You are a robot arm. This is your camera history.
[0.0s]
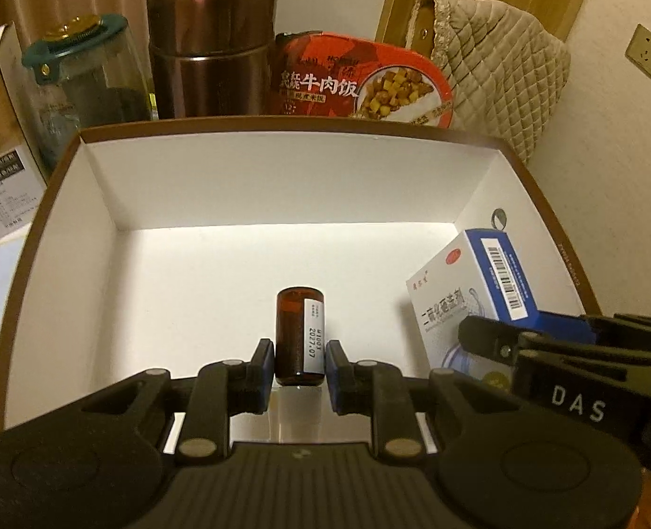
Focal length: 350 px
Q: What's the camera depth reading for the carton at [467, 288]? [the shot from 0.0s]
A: 0.175 meters
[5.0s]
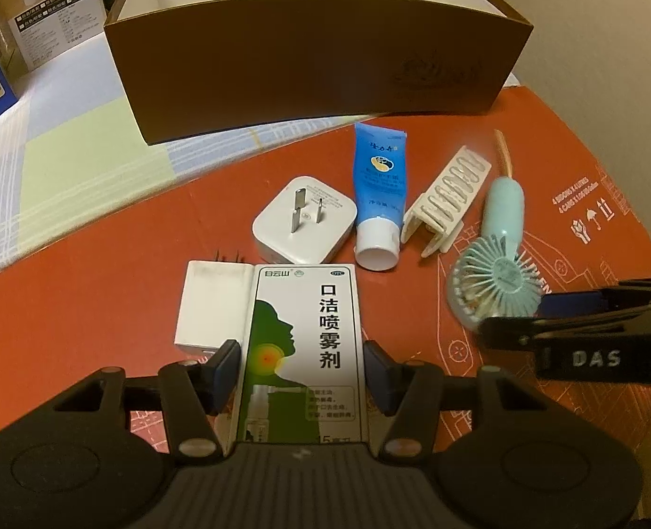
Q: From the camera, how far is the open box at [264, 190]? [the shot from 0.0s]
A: 0.270 meters
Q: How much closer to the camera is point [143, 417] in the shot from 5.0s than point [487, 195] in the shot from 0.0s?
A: 0.124 meters
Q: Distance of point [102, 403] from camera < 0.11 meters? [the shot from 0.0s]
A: Yes
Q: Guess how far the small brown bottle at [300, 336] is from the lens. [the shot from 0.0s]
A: 0.145 meters
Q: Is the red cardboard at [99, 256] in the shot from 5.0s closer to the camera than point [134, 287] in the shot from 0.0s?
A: Yes
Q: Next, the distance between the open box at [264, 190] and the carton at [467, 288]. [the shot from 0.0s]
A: 0.171 meters
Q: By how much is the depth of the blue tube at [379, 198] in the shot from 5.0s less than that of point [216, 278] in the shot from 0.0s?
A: 0.044 meters
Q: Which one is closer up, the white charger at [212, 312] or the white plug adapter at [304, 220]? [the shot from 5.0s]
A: The white charger
